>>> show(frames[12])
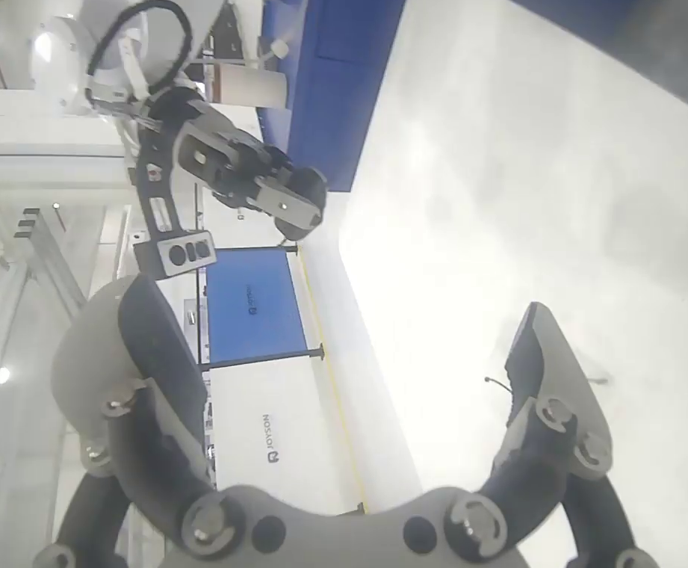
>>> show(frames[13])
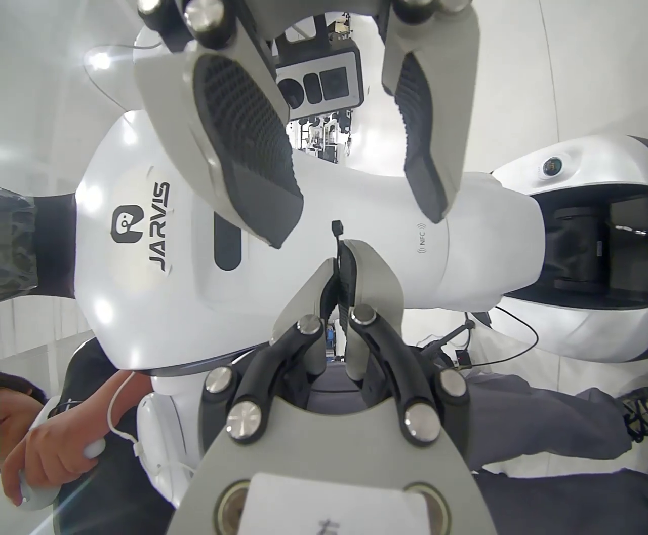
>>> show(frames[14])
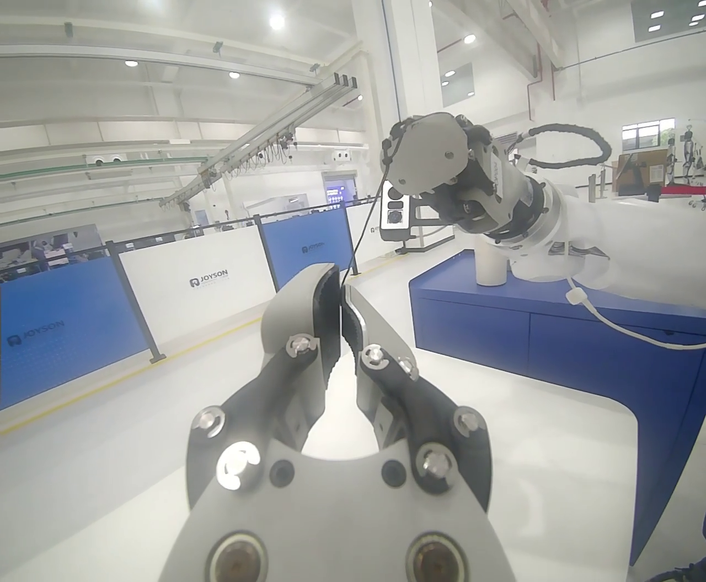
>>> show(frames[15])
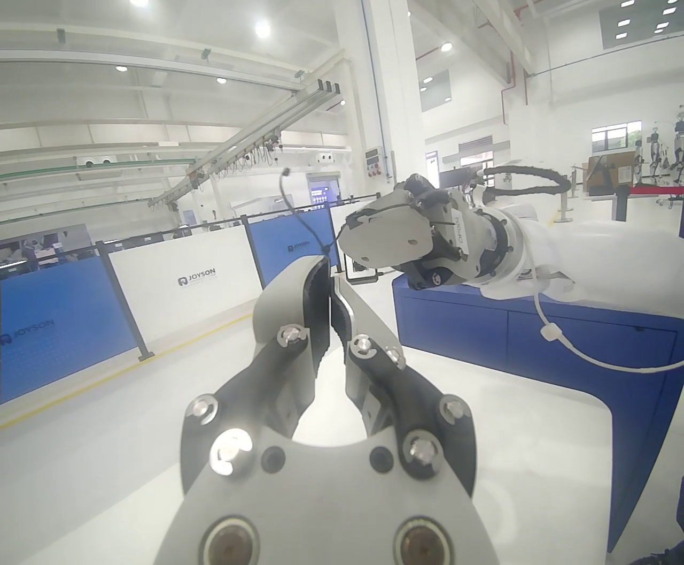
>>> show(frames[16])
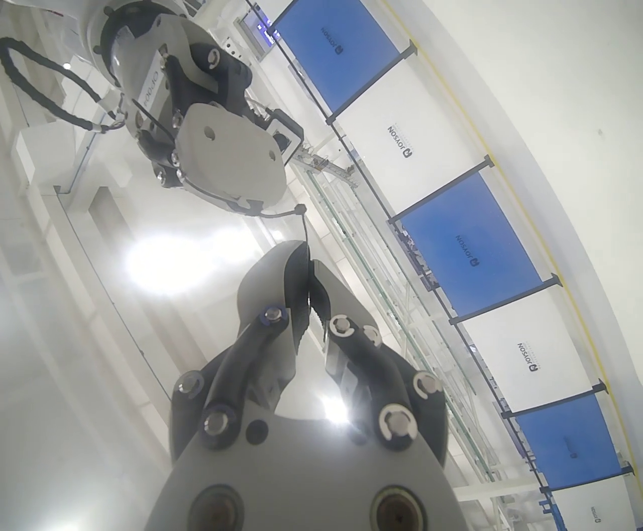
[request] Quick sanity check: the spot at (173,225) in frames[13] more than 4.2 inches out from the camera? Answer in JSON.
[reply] {"value": true}
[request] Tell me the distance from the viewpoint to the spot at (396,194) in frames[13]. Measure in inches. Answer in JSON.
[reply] {"value_in": 12.8}
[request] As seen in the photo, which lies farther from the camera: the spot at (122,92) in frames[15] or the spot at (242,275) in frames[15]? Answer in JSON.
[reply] {"value": "spot at (122,92) in frames[15]"}
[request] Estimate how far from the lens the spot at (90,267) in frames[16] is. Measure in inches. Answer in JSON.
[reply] {"value_in": 174.6}
